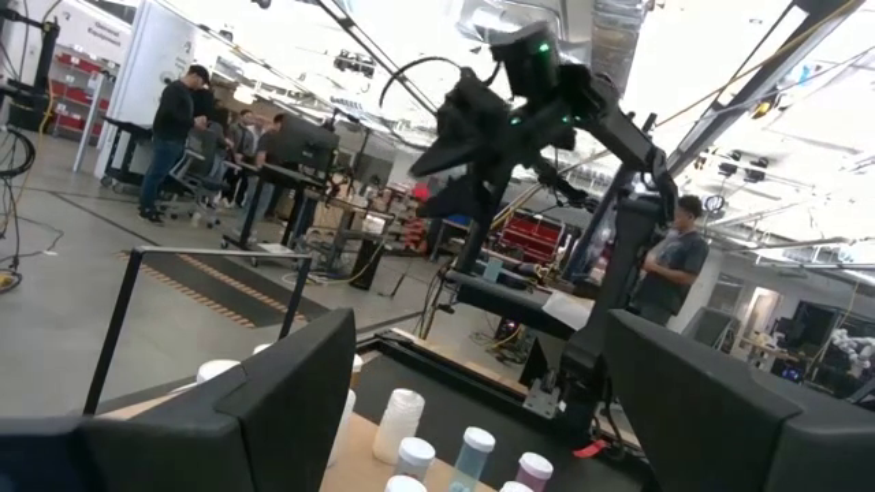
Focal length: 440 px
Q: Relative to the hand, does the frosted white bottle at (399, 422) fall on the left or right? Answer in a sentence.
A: Horizontally, the frosted white bottle at (399, 422) is offset from the gripper to the left.
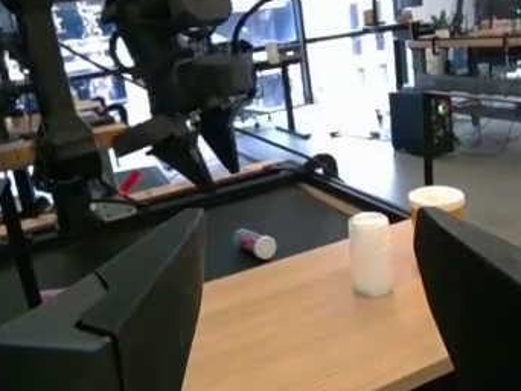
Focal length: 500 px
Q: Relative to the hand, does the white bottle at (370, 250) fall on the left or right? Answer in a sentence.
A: Horizontally, the white bottle at (370, 250) is offset from the gripper to the right.
